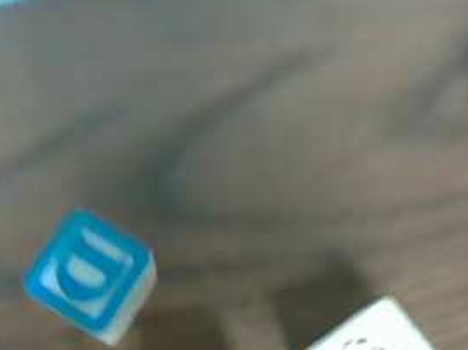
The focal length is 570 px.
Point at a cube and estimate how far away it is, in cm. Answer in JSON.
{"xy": [91, 274], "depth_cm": 17.2}
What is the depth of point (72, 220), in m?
0.178
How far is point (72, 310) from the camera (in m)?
0.169
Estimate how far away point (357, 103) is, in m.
0.227
